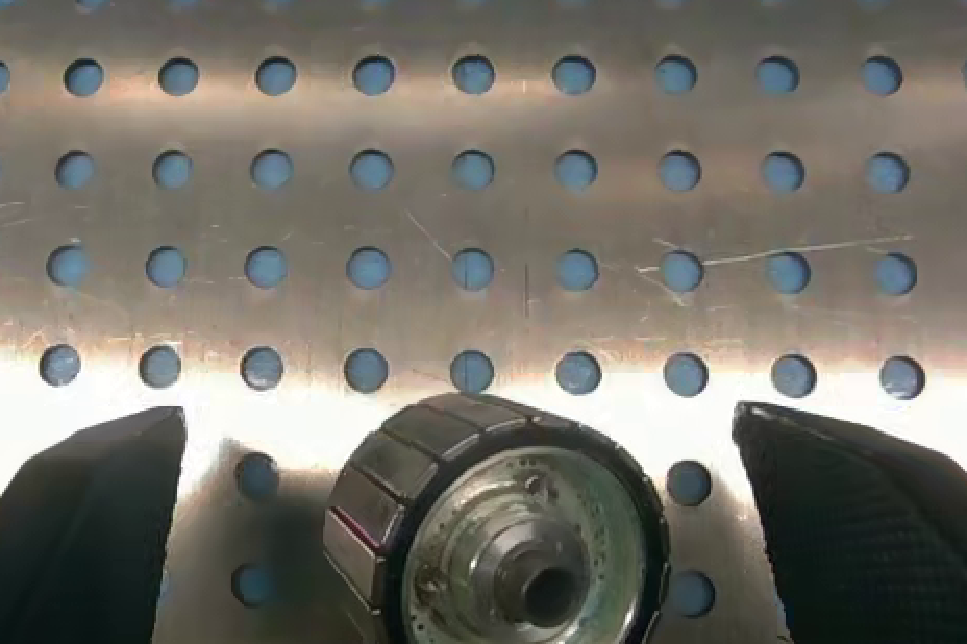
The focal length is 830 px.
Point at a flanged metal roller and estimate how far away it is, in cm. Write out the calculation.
Pixel: (494, 536)
Opposite edges: (327, 514), (655, 618)
Size in the image = sqrt((655 - 327)**2 + (618 - 514)**2) = 344 px
True size ~ 3.8 cm
Distance = focal length * true size / size in the image = 830 * 3.8 / 344 = 9.2 cm
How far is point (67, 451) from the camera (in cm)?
8.0
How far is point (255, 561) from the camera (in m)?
0.12
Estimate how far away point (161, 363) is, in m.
0.13
